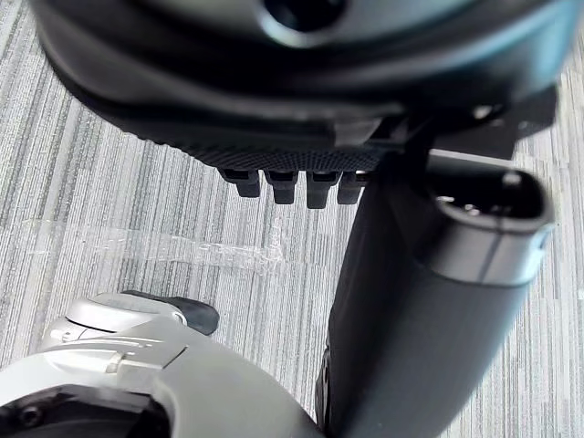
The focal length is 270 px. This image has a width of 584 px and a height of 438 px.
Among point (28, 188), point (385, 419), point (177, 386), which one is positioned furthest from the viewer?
point (28, 188)

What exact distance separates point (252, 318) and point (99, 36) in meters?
0.604

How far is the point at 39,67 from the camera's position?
53.2 cm

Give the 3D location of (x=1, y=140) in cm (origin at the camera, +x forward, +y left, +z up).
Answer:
(49.9, 57.0, 17.3)

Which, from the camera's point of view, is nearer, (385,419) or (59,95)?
(385,419)

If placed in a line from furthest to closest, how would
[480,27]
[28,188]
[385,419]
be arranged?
1. [28,188]
2. [385,419]
3. [480,27]

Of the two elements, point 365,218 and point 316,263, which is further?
point 316,263

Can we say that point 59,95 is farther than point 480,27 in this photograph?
Yes

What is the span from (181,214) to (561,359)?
1.229m

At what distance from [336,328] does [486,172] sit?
46 millimetres

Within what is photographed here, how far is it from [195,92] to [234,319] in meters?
0.593

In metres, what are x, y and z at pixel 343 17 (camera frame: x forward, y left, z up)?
(0.044, -0.006, 0.034)

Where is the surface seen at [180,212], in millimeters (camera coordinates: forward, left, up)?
(578, 262, 44)

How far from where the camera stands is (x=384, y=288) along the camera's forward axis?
5.1 cm

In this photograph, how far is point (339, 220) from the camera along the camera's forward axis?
0.692 meters

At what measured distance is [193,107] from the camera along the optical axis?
51mm

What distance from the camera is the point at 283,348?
0.611m

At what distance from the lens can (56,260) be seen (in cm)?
50.6

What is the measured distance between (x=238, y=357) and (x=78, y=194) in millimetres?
595

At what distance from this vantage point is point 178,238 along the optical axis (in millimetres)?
571

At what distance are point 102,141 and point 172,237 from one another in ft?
0.775

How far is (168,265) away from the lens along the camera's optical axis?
1.836ft

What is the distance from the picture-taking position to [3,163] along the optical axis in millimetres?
496
